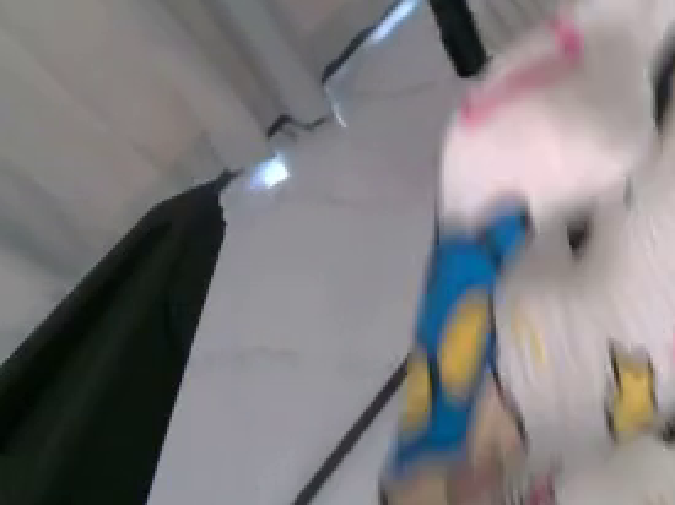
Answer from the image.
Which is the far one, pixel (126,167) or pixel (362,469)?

pixel (126,167)

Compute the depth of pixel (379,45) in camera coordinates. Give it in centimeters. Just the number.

174

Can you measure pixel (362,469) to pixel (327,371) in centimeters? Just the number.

19

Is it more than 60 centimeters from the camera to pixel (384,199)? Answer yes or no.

yes

